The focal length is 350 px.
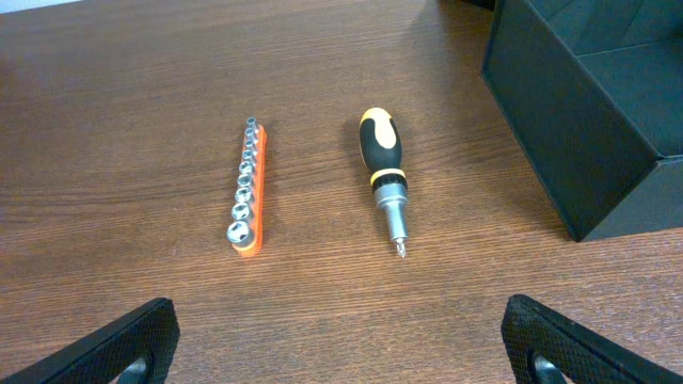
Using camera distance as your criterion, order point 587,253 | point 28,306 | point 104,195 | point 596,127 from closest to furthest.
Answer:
point 596,127 → point 587,253 → point 28,306 → point 104,195

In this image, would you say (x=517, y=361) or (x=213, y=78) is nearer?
(x=517, y=361)

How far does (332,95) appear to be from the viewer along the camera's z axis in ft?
1.073

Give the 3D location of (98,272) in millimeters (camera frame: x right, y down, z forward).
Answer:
(-175, 57, 247)

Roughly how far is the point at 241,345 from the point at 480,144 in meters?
0.223

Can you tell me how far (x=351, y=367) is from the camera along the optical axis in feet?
0.634

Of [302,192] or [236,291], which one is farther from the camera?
[302,192]

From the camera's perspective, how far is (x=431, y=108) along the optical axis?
302 millimetres

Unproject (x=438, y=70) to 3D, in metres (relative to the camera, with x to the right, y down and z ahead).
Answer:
(0.092, -0.117, 0.330)

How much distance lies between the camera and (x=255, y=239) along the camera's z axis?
235mm

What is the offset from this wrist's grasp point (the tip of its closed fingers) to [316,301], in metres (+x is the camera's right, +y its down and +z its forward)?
(-0.015, 0.034, 0.122)

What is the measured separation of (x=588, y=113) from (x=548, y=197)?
0.225ft

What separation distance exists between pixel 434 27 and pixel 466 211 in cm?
23.3

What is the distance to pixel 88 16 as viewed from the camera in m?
0.492

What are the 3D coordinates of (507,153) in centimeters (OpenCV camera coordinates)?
(12.7, -3.1, 26.5)

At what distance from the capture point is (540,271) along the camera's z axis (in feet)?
0.690

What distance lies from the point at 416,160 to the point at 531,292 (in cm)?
12.1

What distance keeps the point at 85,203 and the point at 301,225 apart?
190 millimetres

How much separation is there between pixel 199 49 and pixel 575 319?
0.437 meters

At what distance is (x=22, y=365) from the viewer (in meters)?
0.216

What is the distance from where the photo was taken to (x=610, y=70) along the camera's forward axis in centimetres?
29.8

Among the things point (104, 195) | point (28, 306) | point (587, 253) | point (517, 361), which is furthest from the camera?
point (104, 195)

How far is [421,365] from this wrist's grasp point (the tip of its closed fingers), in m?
0.121

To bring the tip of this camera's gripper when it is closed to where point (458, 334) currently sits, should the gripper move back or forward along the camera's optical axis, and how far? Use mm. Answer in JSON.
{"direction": "forward", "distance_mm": 101}

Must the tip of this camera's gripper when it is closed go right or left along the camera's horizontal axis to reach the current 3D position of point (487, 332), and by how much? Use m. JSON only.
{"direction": "right", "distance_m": 0.083}

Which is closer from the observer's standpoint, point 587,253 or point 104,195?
point 587,253

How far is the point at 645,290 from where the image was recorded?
0.197 metres
